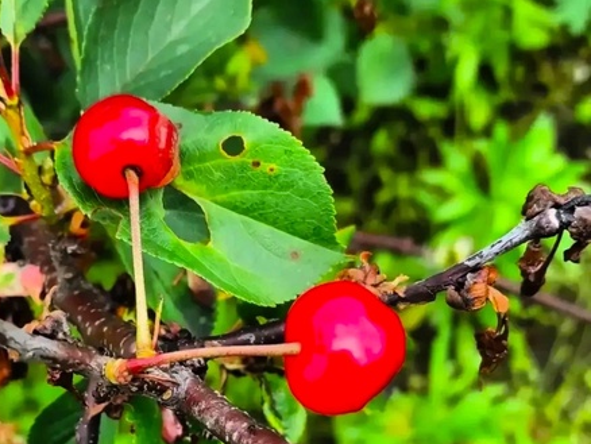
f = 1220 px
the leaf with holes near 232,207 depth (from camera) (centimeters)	18.7
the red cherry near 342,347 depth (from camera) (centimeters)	16.2
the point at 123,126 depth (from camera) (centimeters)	17.6
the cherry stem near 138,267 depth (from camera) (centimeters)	16.3
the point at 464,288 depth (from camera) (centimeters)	16.2
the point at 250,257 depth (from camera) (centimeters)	18.5
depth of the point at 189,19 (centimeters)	21.7
